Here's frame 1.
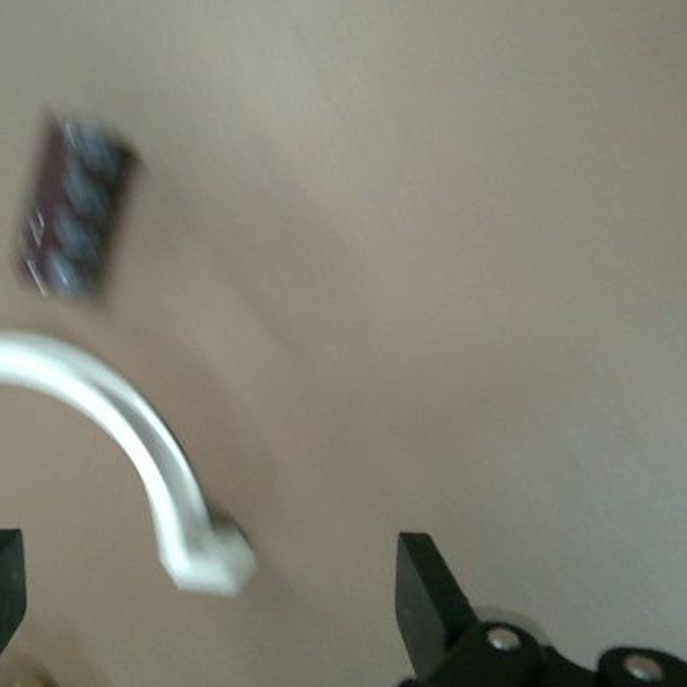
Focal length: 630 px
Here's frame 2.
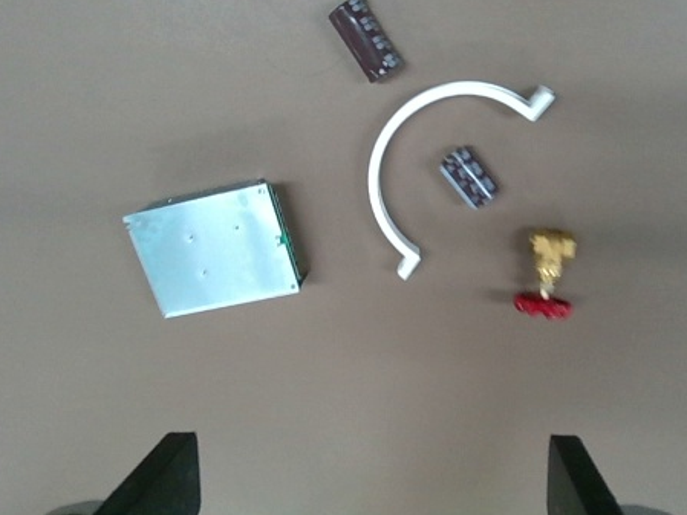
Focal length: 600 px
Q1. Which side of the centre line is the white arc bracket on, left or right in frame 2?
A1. right

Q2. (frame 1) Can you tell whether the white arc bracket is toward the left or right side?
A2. left

